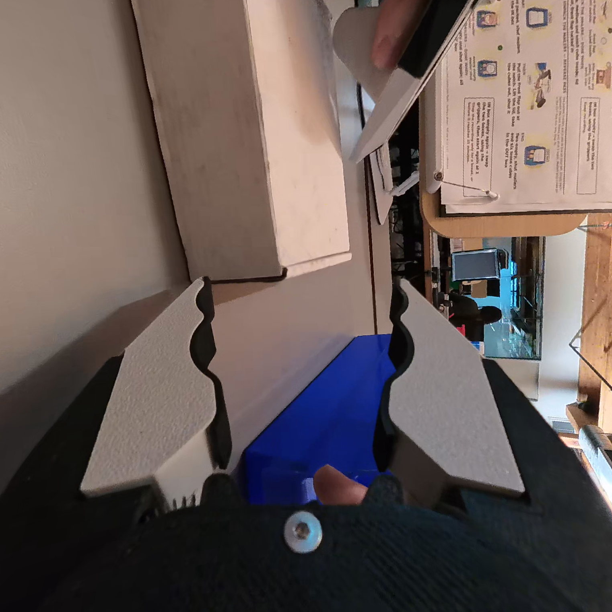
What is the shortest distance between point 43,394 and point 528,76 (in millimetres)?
604

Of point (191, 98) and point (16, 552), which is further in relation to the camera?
point (191, 98)

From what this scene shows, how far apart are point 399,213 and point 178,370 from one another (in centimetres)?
178.2

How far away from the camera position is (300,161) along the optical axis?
6.42 inches

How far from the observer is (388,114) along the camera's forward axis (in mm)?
193

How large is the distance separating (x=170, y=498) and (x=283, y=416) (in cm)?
18.4

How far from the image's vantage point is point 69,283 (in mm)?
115

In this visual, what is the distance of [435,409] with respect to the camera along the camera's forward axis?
7.4 centimetres

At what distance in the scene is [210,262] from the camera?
6.17 inches

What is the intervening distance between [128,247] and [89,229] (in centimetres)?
1.7

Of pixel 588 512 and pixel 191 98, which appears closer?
pixel 588 512

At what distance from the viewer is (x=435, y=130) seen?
1.370 ft

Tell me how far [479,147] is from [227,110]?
423mm

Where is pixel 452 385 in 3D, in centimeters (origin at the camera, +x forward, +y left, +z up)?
(8.0, -3.6, -2.0)

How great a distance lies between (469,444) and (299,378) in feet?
0.72

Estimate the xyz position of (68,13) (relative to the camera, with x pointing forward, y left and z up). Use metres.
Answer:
(0.115, 0.085, 0.105)

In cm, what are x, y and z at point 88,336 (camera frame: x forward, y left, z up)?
(12.1, 8.2, -1.2)

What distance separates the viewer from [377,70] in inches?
7.41

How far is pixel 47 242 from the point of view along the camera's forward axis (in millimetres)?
109

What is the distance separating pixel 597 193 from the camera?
0.45 metres
